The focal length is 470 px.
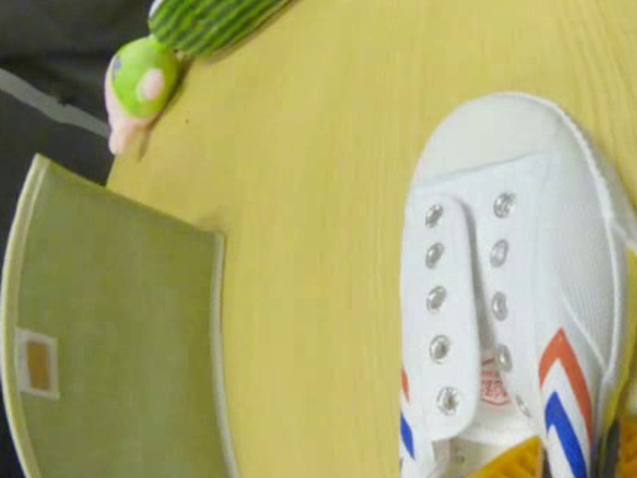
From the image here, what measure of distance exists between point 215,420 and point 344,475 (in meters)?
0.143

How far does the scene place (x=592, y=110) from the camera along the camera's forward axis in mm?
182

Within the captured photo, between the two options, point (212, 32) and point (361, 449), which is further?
point (212, 32)

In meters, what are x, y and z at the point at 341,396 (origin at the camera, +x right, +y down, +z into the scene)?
(0.005, 0.093, 0.240)

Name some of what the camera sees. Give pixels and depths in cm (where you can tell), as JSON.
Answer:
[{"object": "white canvas shoe", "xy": [504, 285]}, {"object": "green plush caterpillar toy", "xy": [221, 8], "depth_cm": 50.5}, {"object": "olive-green fabric storage box", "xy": [117, 370]}]

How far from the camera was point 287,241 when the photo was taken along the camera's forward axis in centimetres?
31.4

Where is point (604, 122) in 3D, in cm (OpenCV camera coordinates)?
(12.2, -6.3, 17.6)

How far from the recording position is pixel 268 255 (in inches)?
12.85

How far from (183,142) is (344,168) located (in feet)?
1.126

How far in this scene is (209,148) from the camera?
1.587 ft

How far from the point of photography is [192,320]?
1.159ft

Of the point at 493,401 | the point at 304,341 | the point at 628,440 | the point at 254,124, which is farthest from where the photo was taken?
the point at 254,124

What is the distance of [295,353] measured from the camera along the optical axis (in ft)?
0.904

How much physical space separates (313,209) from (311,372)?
11.3 centimetres

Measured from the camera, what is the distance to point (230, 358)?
1.083 ft

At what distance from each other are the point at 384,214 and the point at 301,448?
6.33 inches

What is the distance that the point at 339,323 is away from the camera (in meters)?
0.254

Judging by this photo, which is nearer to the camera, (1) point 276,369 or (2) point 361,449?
(2) point 361,449
